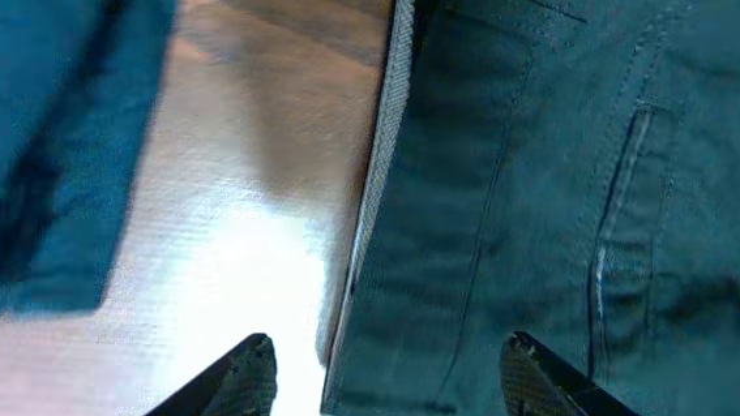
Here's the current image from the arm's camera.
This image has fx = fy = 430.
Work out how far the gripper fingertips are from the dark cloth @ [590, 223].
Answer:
0.126 m
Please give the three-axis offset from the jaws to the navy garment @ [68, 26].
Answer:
0.082 m left / 0.066 m up / 0.047 m forward
